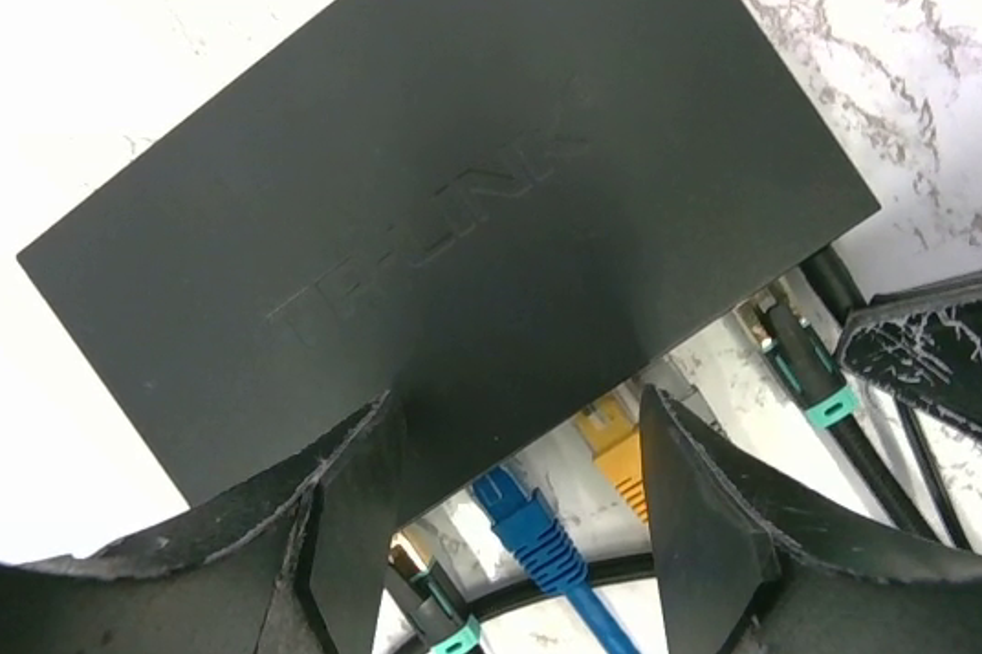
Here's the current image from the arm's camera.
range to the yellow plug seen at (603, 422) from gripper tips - 2.1 cm
